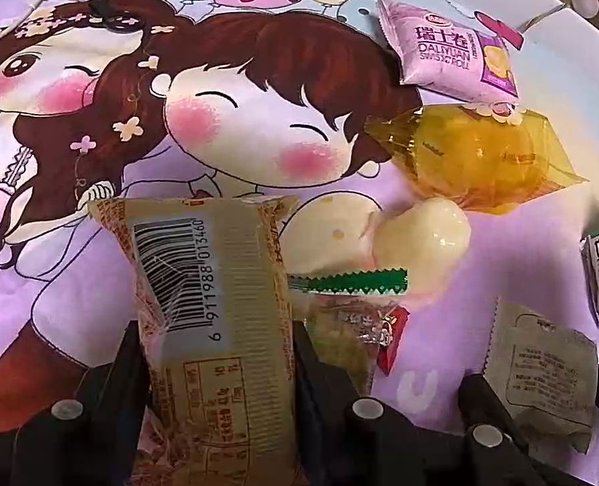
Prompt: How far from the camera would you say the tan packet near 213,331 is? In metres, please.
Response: 0.089 m

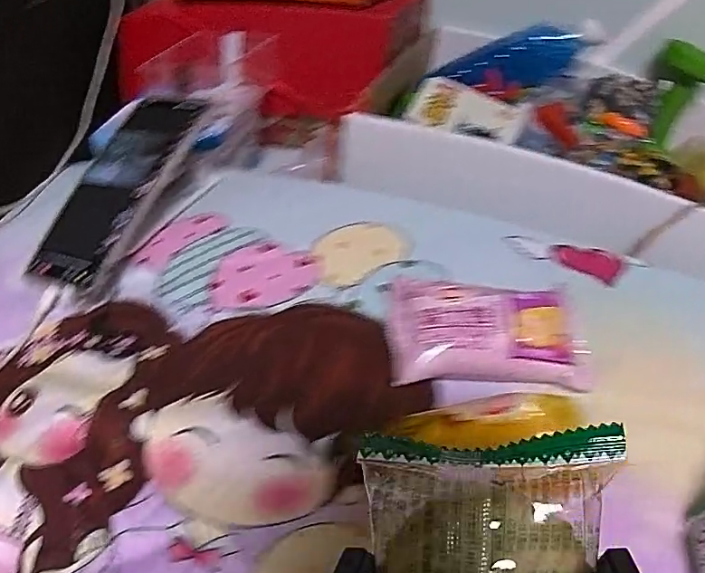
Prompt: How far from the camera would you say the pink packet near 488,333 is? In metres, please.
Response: 0.272 m

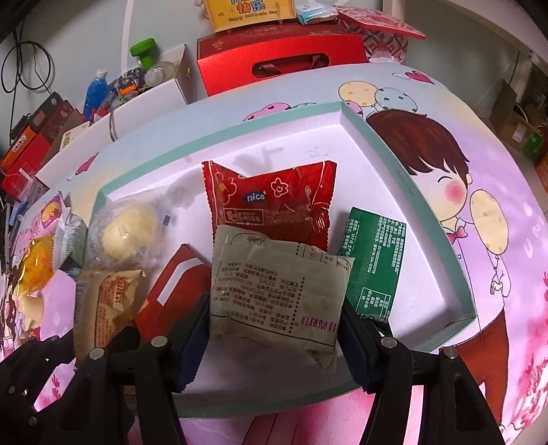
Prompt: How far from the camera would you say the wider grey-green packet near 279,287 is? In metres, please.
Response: 0.100 m

